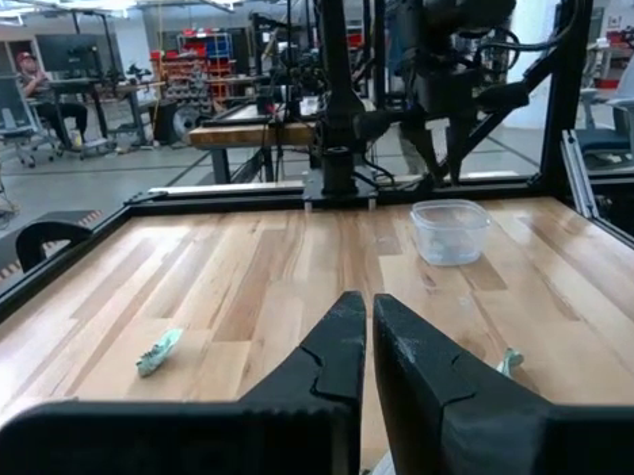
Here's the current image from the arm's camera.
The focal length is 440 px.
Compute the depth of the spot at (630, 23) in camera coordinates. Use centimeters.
roughly 336.7 cm
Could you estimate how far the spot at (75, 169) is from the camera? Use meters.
roughly 4.195 m
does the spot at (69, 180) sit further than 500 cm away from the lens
no
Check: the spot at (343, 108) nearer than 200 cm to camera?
yes
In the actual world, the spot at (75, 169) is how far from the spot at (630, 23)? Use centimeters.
roughly 494.9 cm
